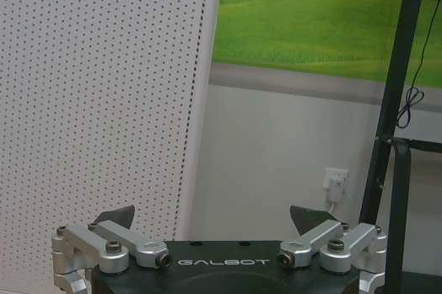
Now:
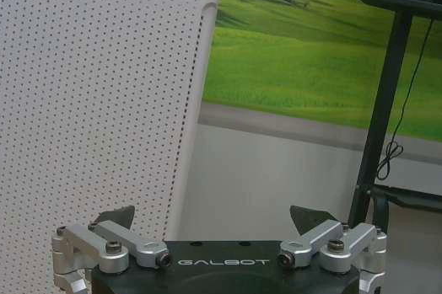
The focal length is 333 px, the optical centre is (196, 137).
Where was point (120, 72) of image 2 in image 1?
[130, 14]
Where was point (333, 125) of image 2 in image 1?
[349, 79]
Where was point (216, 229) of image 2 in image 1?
[233, 191]
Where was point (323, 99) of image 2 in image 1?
[337, 53]
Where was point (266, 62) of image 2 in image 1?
[277, 18]
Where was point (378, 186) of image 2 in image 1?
[398, 137]
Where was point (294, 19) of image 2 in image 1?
out of view
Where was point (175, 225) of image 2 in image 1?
[192, 169]
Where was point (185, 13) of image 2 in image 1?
out of view
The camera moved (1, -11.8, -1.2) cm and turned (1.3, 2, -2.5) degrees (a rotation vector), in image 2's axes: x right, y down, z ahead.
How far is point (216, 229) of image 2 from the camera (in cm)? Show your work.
In image 1: (233, 191)
Lens distortion: small
With the camera's turn undone = (233, 191) rotated by (-1.3, -2, 2.5) degrees = (219, 200)
Shift in y = 200 − 229 = -29 px
Pixels from centre = 200 − 137 = 63 px
Depth = (focal length × move down − pixels from centre × move ahead) / shift = (333 × (-11.8) − 63 × (-1.2)) / (-29) = (-3929.4 − (-75.6)) / (-29) = -3853.8 / (-29) = 132.9 cm
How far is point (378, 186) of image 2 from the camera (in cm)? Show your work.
In image 1: (398, 137)
Lens distortion: small
With the camera's turn undone = (398, 137) rotated by (-1.3, -2, 2.5) degrees = (382, 153)
Shift in y = 153 − 186 = -33 px
Pixels from centre = 153 − 137 = 16 px
Depth = (focal length × move down − pixels from centre × move ahead) / shift = (333 × (-11.8) − 16 × (-1.2)) / (-33) = (-3929.4 − (-19.2)) / (-33) = -3910.2 / (-33) = 118.5 cm
